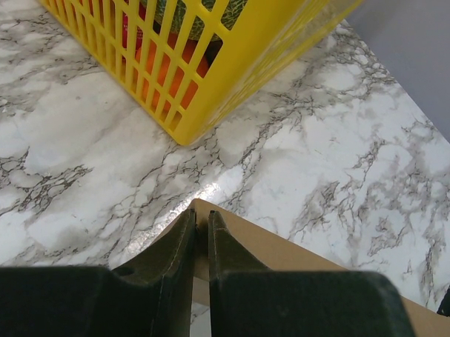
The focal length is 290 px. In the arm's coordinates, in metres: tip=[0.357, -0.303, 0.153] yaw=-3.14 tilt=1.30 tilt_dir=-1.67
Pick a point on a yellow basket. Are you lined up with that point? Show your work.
Yellow basket: pixel (273, 31)
Going straight down, the gripper lands at: (155, 258)
Gap right in the image ≈ 0.022 m
Gap up in the image ≈ 0.091 m
Image right, in the arm's axes = (cos(yaw), sin(yaw)) = (cos(-3.14), sin(-3.14)) = (-1.000, -0.002)
Image up, in the arm's axes = (-sin(yaw), cos(yaw)) = (0.002, -1.000)
Move = gap right · image right + gap up · image up = 0.022 · (-1.000, -0.002) + 0.091 · (0.002, -1.000) = (-0.022, -0.091) m
Goal = tip + move = (0.357, -0.303) + (-0.022, -0.091) = (0.335, -0.394) m
Length of the move = √((-0.022)² + (-0.091)²) = 0.094 m
Lined up (within 0.02 m)? 0.094 ≥ 0.02, so no
